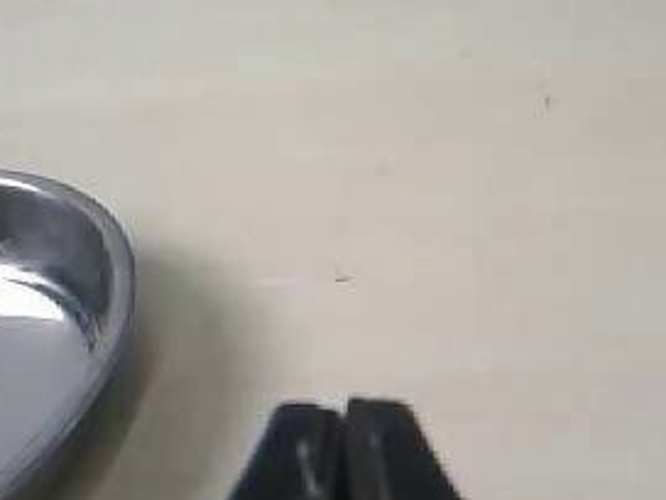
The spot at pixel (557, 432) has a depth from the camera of 34.6 cm.
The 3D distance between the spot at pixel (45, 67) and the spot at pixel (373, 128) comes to 20.1 cm.
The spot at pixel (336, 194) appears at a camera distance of 46.3 cm.
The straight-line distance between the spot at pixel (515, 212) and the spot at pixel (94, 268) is 14.8 cm.
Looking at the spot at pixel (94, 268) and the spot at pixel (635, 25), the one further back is the spot at pixel (635, 25).
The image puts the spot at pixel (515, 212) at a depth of 43.1 cm.
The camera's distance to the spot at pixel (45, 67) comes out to 60.8 cm.
